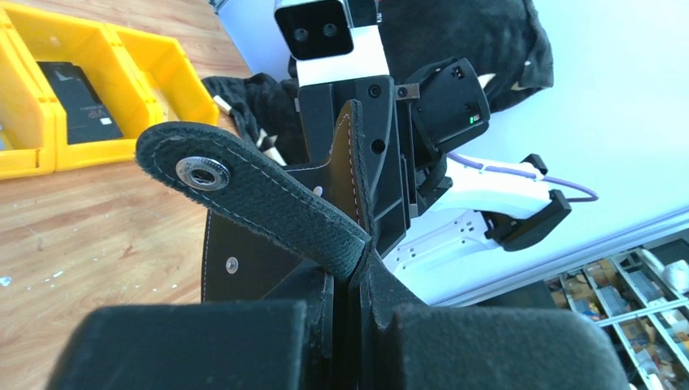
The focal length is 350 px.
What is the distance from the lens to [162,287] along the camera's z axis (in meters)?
0.44

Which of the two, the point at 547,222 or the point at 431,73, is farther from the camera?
the point at 547,222

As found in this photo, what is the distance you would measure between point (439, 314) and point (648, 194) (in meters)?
0.93

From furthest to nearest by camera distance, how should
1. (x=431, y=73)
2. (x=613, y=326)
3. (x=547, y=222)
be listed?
(x=613, y=326)
(x=547, y=222)
(x=431, y=73)

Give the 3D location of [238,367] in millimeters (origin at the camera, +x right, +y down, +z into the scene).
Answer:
(-10, 15, 32)

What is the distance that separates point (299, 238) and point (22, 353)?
0.39 m

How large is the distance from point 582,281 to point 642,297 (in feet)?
2.28

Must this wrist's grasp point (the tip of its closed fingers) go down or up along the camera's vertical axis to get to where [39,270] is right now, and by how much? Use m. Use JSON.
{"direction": "down", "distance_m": 0.055}

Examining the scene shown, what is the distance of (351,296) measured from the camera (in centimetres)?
9.6

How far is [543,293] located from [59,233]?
3.06 m

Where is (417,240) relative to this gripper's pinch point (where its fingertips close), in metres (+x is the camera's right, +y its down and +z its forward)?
(0.112, 0.052, 0.436)

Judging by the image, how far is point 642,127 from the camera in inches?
27.30

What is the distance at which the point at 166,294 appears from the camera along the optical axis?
1.453 feet

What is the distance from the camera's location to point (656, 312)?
432.4 cm

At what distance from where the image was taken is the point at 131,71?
46.1cm

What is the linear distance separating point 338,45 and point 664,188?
2.717 ft

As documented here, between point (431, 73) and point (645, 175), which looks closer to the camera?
point (431, 73)

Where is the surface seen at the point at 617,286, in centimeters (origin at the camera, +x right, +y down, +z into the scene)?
(379.9, 124.7, 492.6)

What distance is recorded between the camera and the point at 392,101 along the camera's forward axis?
0.20 m

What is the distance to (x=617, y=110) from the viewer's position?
699 mm

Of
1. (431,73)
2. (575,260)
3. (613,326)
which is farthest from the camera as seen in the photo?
(613,326)

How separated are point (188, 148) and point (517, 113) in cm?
82.3

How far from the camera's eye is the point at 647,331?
4.26 metres

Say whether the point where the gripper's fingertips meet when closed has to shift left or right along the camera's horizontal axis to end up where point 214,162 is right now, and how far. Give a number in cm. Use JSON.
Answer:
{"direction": "left", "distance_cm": 2.5}

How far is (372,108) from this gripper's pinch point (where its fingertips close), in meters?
0.09

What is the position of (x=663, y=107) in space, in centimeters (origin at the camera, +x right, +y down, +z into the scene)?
(60.7, -17.7, 67.3)
